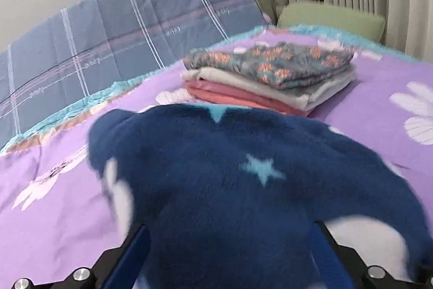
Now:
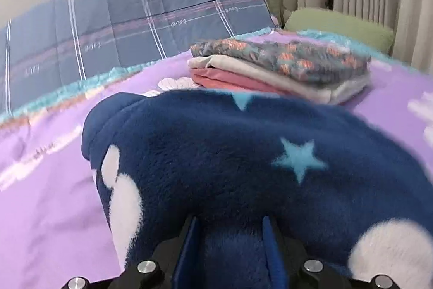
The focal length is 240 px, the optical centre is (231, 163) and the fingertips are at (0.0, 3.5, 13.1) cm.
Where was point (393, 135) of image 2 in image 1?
[362, 137]
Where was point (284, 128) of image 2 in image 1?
[252, 142]
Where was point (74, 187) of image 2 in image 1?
[90, 201]
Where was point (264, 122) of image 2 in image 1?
[235, 136]
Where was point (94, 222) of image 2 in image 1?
[107, 230]
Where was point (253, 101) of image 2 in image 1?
[228, 115]
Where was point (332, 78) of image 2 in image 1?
[313, 81]
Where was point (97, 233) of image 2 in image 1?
[110, 239]
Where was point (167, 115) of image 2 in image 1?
[149, 132]
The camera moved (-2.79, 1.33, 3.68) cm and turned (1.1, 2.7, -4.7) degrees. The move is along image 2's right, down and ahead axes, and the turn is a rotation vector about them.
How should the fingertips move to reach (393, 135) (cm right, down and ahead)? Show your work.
In image 1: (362, 137)
Lens distortion: too large to triangulate
Estimated depth ≈ 25.1 cm
Right of the camera ≈ 20.5 cm
Down from the camera ≈ -3.5 cm
Offset = (right, down, depth) - fingertips = (20.5, -3.5, 25.1) - (0.0, 3.5, 13.1) = (20.5, -7.0, 12.0) cm
Is that point where the fingertips would close? no
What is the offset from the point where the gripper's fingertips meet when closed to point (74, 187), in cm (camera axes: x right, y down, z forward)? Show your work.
In image 1: (90, 201)
Lens distortion: too large to triangulate
Estimated depth ≈ 23.6 cm
Right of the camera ≈ -18.5 cm
Down from the camera ≈ 2.9 cm
Offset = (right, down, depth) - fingertips = (-18.5, 2.9, 23.6) - (0.0, 3.5, 13.1) = (-18.5, -0.6, 10.5) cm
Is that point where the fingertips would close? no
